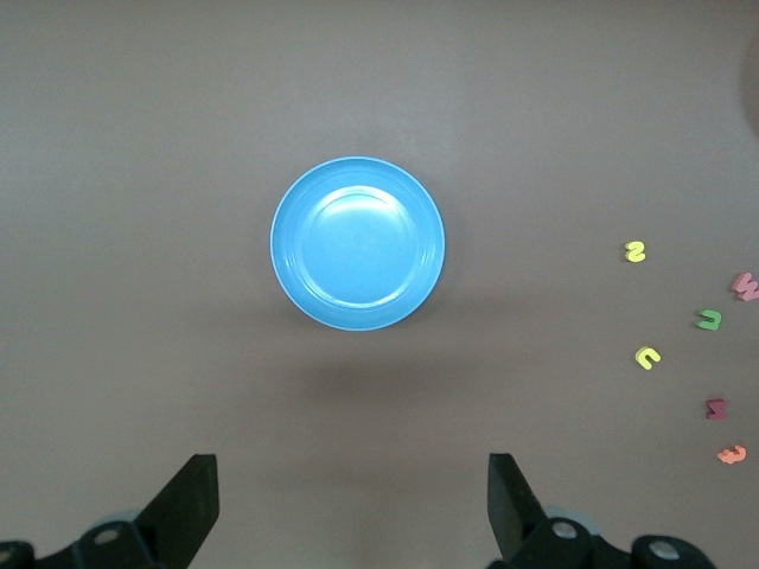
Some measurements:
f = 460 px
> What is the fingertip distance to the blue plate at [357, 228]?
Around 39cm, I'd say.
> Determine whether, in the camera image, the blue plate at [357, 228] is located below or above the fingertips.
The blue plate at [357, 228] appears above the fingertips in the camera image.
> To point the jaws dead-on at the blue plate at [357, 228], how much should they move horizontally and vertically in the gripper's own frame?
Move 2cm left and 10cm up.
